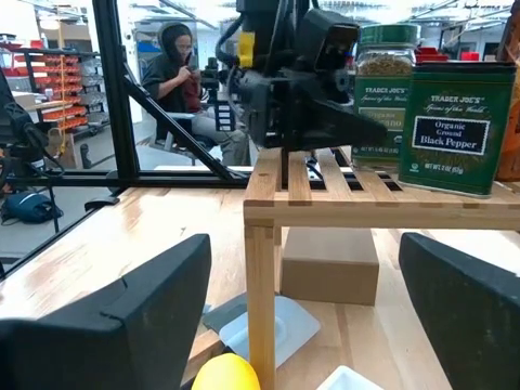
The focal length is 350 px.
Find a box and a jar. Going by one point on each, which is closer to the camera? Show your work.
Box: pixel (329, 254), depth ≈ 38.9 cm
Jar: pixel (387, 43), depth ≈ 23.3 cm
Compare the depths: 23.3 < 38.9
Closer: jar
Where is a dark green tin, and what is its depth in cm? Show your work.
Position in the image: (456, 112)
Edge pixels: (445, 190), (465, 63)
Size in pixels = √((465 - 445)² + (190 - 63)²) = 129 px
Real size ≈ 8.0 cm
Depth = focal length · real size / size in pixels = 350 · 8.0 / 129 = 21.7 cm
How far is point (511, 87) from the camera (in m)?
0.202
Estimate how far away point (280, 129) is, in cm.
27.4
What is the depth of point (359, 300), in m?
0.383
